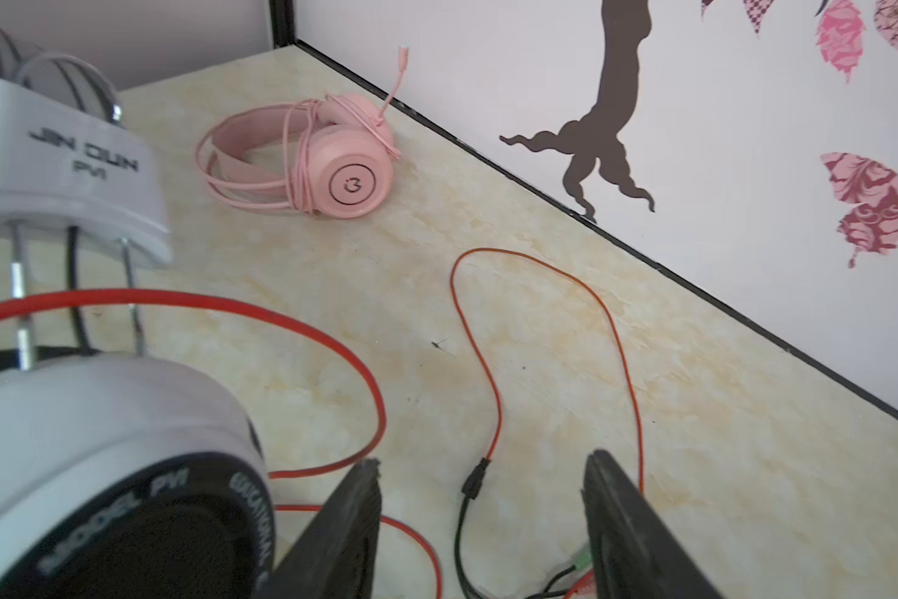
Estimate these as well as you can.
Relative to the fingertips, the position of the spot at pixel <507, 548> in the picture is lower.
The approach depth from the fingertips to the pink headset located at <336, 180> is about 368 mm.
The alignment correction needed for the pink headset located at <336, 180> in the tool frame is 151 mm to the left and 61 mm down.
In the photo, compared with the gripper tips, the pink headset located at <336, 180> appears higher.
